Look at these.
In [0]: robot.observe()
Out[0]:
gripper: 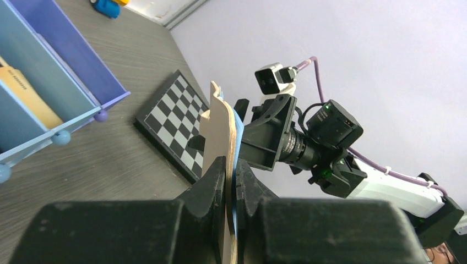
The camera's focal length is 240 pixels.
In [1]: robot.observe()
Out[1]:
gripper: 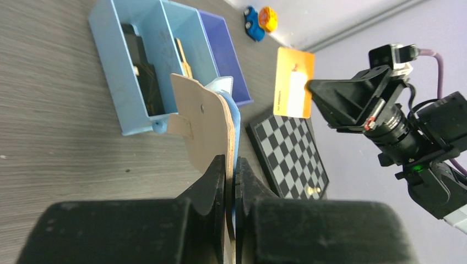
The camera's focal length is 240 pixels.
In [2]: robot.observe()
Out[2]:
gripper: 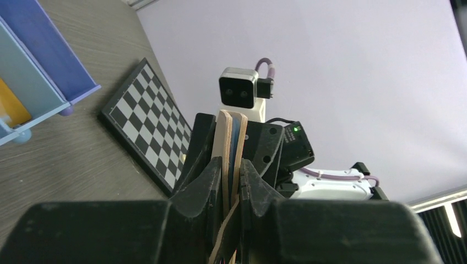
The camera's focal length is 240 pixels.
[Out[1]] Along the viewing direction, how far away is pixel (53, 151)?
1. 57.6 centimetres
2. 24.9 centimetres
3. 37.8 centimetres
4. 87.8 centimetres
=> 2
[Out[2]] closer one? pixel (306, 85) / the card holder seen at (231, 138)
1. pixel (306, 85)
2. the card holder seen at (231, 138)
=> 2
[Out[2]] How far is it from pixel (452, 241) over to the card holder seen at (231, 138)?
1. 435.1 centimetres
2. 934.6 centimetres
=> 1
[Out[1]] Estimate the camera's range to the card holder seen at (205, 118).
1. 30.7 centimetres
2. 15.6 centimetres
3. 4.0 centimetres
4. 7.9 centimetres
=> 2
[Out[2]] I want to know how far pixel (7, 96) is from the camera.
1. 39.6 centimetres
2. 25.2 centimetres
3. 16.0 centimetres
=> 2
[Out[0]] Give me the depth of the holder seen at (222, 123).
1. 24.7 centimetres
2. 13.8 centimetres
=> 2
